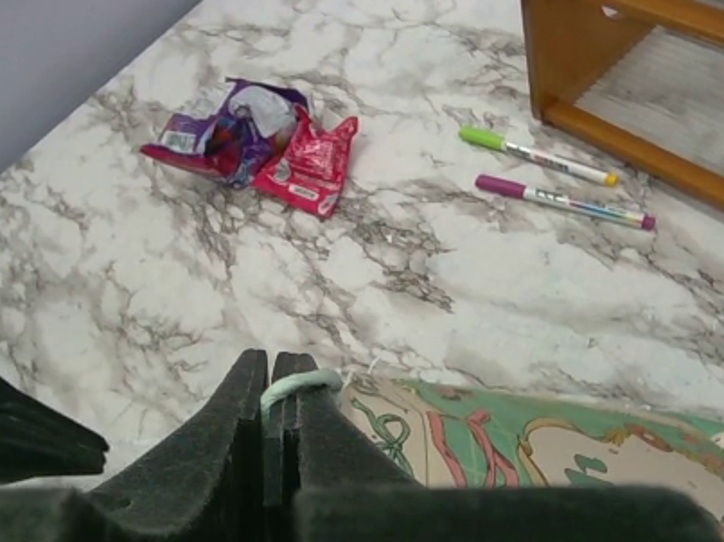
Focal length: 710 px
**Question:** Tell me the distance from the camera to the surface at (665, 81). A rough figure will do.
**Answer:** 614 mm.

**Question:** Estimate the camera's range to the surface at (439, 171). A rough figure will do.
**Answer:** 628 mm.

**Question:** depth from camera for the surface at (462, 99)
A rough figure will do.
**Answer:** 667 mm.

